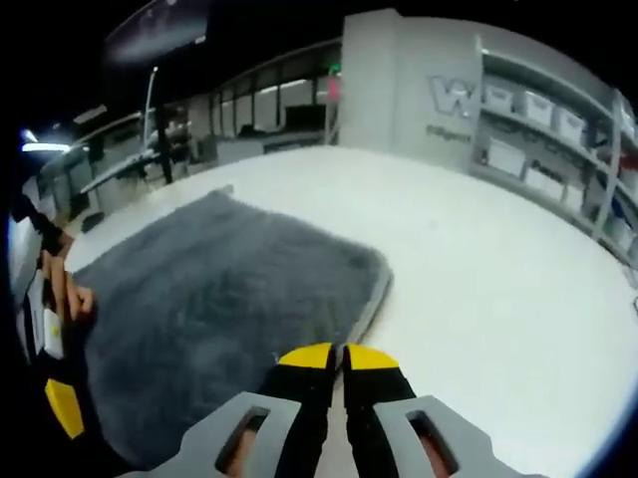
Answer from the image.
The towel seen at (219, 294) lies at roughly 15.3 centimetres from the camera.
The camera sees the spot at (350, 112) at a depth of 220.4 centimetres.
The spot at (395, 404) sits 5.9 centimetres from the camera.
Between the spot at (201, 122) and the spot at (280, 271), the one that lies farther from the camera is the spot at (201, 122).
